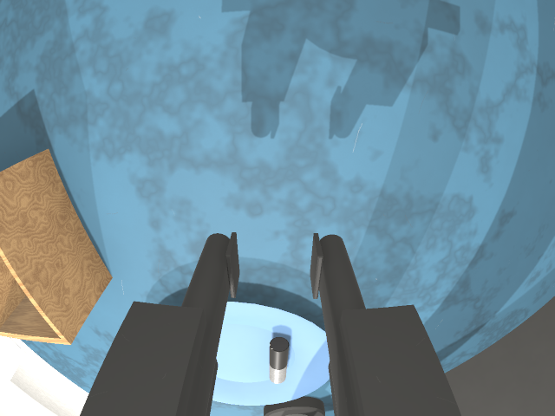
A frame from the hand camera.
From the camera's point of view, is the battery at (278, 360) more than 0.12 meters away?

yes

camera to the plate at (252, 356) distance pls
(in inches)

10.5 inches

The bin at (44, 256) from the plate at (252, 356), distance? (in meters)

0.221 meters

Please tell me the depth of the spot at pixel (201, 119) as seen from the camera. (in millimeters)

166 millimeters

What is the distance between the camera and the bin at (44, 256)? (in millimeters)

149 millimeters

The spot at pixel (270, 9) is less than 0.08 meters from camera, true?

no

